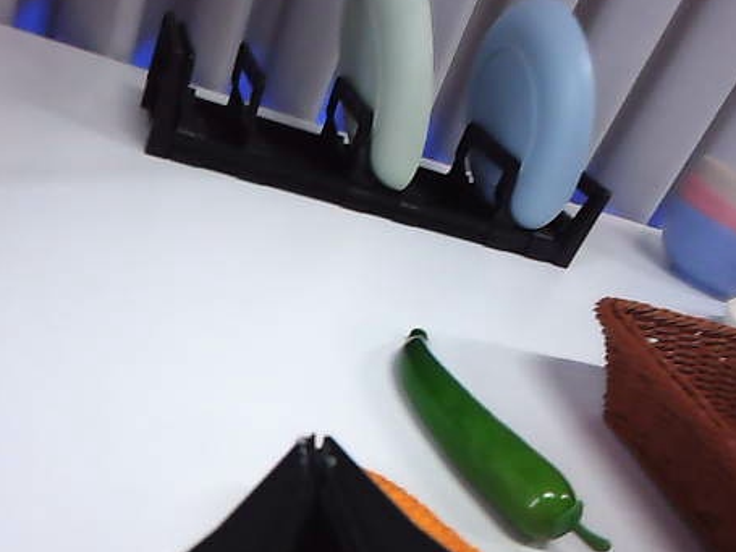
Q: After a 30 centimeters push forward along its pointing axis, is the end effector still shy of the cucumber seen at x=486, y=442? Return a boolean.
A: false
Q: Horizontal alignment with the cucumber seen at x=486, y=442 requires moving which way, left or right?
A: right
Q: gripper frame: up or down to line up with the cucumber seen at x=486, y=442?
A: down
